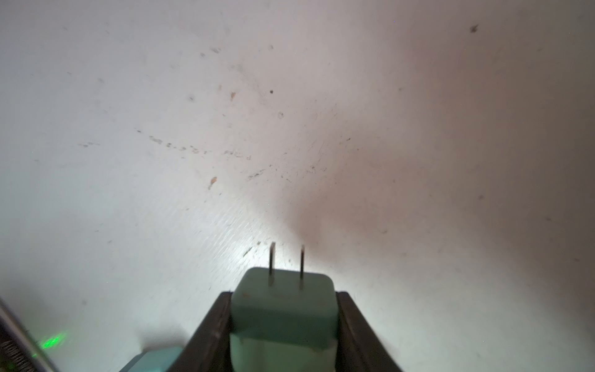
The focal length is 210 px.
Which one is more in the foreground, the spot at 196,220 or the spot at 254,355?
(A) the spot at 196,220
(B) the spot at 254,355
B
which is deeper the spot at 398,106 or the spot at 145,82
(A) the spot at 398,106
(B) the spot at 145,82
B
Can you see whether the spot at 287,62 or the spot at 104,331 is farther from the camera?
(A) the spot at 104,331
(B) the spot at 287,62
A
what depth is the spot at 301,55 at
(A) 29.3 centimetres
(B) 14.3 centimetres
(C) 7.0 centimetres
B
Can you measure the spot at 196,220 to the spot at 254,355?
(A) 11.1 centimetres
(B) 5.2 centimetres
A
